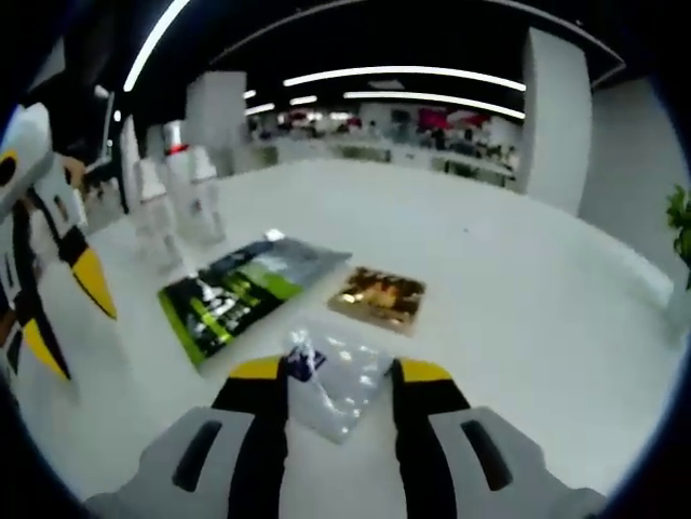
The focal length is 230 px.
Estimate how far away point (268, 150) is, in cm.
301.7
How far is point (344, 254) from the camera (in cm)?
22.2
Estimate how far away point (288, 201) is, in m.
0.396
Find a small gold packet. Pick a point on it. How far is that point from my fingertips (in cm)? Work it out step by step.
Where the fingertips would meet: pixel (361, 353), depth: about 12.8 cm
Small gold packet: pixel (384, 300), depth: about 17.4 cm
Forward = object depth - fingertip depth = 17.4 - 12.8 = 4.6 cm
Right of the fingertips: about 2.1 cm
Down from the fingertips: about -2.4 cm
Straight-line distance = sqrt(forward^2 + right^2 + down^2) = sqrt(4.6^2 + 2.1^2 + (-2.4)^2) = 5.6 cm
